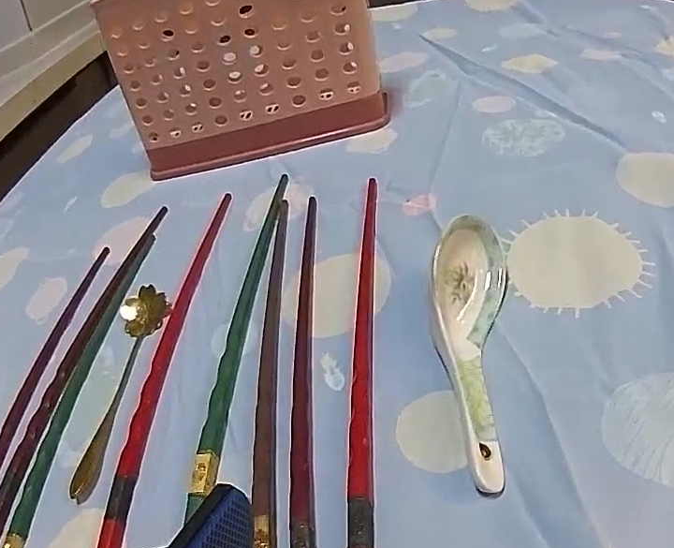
Prompt: Measure the surface at (551, 363) to the surface at (391, 353), straight line. Roughly is fine.
Response: 63 mm

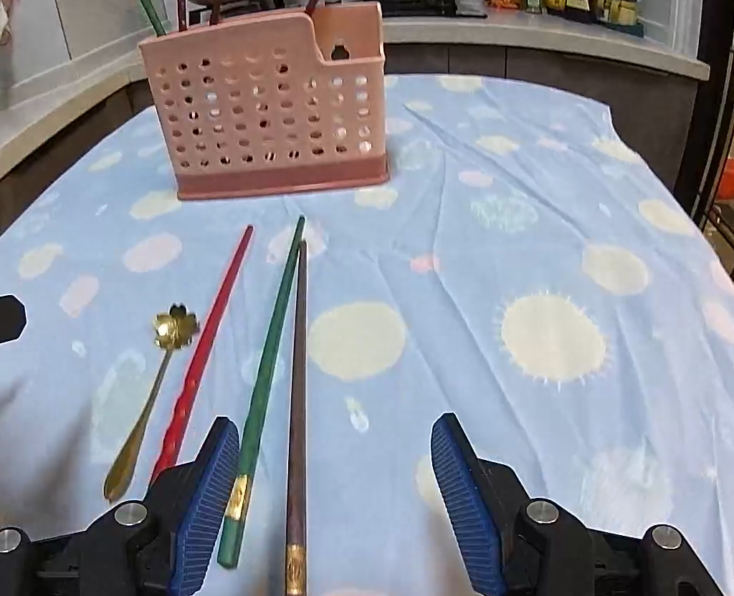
Prompt: Measure the surface at (392, 369) to the surface at (505, 556), straight line. Roughly is fine.
Response: 148 mm

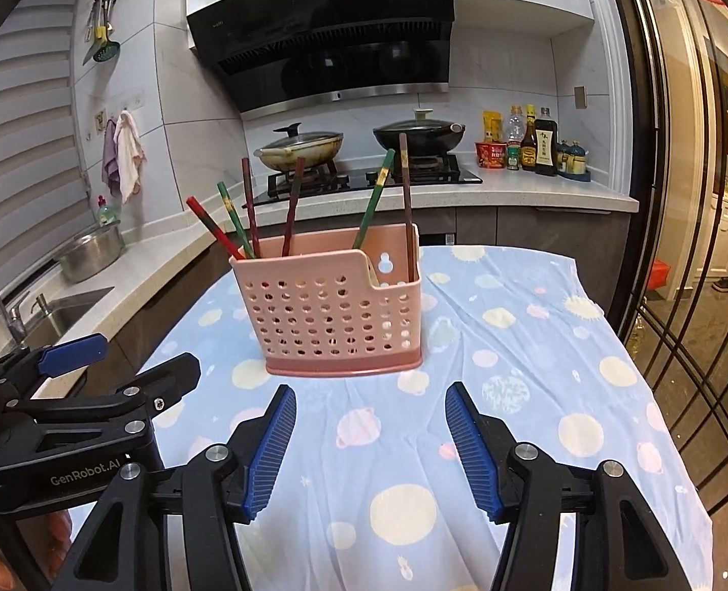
Prompt: Measure the surface at (578, 301) to the surface at (158, 196), straight line. Roughly is fine.
Response: 1134 mm

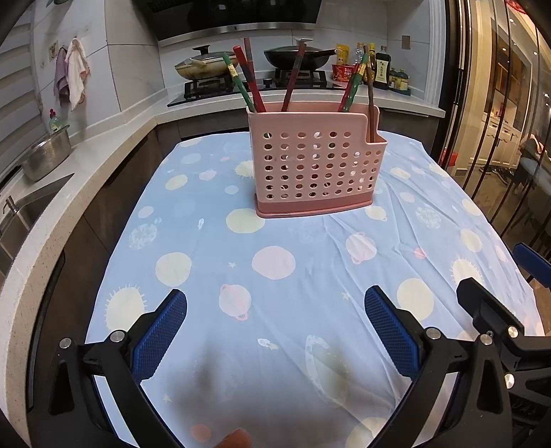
Prompt: Measure the surface at (260, 40) to the surface at (179, 318), straight line. Roughly is fine.
Response: 1364 mm

